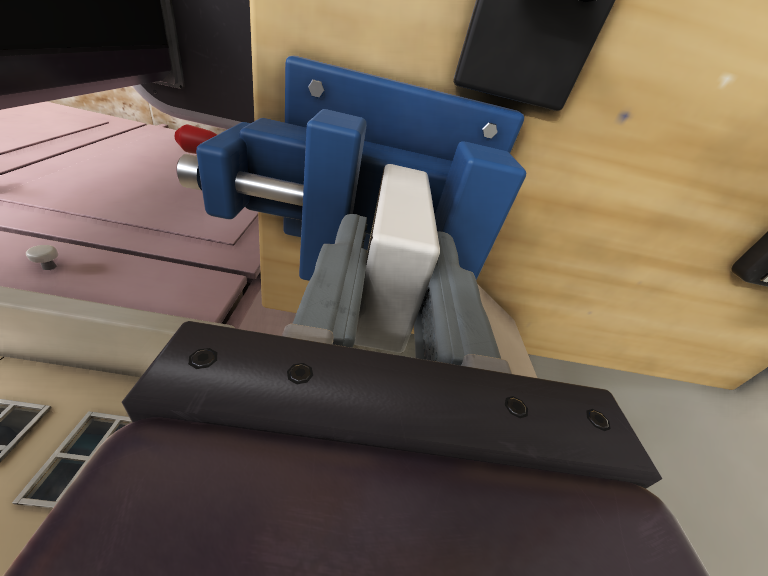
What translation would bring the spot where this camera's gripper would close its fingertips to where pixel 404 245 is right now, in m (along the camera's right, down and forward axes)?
(0.003, 0.004, -0.044)

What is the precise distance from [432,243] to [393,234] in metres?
0.014

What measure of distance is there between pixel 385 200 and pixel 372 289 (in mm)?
38

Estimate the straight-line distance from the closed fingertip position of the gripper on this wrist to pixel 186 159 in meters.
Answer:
0.122

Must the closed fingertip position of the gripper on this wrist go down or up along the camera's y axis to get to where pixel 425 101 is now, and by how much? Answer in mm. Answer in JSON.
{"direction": "up", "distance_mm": 96}

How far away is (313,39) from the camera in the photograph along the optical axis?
7.54 inches

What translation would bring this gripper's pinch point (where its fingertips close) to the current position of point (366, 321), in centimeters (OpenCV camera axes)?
(-1.1, 3.2, -2.3)

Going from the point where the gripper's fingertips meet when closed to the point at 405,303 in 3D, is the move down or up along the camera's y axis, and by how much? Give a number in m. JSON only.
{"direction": "down", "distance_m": 0.024}

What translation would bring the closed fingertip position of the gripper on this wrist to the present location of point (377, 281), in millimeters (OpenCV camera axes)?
(-7, 16, -35)

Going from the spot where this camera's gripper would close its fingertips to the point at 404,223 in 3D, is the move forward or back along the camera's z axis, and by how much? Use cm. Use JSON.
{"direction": "back", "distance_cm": 3.5}

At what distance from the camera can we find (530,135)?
21.8 cm

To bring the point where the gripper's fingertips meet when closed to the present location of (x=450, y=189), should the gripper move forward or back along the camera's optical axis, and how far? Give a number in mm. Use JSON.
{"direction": "forward", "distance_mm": 19}

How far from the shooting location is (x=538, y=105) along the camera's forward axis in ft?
0.650

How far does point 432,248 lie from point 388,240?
15 millimetres

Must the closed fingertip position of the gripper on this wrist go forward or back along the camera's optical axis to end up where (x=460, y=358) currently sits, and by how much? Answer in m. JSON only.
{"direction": "back", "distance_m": 0.066}

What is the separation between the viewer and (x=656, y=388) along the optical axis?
47.2cm

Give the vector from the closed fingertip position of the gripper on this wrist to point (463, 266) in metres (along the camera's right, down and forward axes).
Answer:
(0.041, 0.006, 0.032)

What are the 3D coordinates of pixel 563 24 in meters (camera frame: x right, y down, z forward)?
(0.097, -0.142, 0.173)

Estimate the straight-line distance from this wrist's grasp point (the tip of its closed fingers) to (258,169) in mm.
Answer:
101

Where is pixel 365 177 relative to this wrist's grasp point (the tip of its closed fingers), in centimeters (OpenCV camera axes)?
(-1.5, -4.7, 3.8)
